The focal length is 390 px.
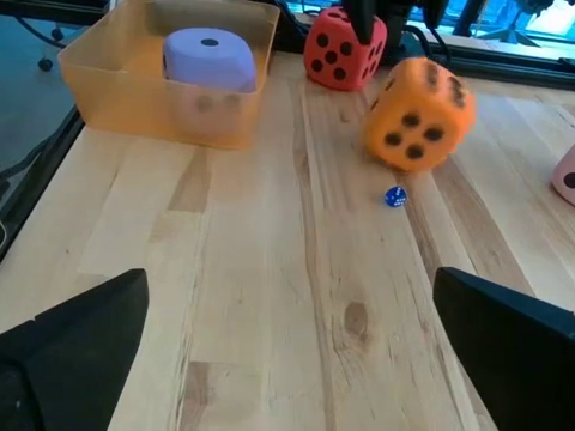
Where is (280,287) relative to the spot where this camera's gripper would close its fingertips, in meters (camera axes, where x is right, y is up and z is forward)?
(-0.009, -0.035, 0.172)

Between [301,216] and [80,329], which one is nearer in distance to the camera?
[80,329]

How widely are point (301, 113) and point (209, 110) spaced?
141 millimetres

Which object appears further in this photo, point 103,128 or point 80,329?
point 103,128

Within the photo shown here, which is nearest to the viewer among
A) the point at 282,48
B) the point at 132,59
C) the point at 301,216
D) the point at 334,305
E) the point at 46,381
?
the point at 46,381

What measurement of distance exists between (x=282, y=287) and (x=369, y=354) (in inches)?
2.91

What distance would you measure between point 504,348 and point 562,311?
0.044ft

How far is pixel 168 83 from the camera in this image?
13.15 inches

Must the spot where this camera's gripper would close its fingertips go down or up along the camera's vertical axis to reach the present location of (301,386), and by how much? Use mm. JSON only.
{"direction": "down", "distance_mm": 85}

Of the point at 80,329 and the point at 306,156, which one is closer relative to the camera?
the point at 80,329

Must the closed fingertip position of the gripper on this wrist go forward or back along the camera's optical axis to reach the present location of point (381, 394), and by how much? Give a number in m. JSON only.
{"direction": "forward", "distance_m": 0.131}

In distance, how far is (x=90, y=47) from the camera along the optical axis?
39.6 centimetres

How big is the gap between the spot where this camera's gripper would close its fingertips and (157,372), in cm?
15.9

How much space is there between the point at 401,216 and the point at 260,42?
0.339m

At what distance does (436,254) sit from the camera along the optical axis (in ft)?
1.096

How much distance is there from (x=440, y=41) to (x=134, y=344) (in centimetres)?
64.0

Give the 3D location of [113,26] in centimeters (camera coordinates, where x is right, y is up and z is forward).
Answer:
(-20.5, 22.1, 43.6)

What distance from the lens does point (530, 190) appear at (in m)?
0.424

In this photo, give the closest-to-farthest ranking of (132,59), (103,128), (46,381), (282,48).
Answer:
(46,381)
(103,128)
(132,59)
(282,48)

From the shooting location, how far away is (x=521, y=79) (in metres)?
0.628

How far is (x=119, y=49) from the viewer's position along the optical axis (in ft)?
1.492

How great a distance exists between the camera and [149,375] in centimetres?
22.2

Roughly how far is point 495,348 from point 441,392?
18.9 centimetres

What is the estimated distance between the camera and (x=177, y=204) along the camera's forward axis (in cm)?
32.3

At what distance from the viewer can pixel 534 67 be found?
2.179ft

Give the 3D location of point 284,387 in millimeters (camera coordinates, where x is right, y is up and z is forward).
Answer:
(-2, -103, 233)

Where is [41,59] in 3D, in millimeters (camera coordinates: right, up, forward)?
(-1365, 867, 2032)
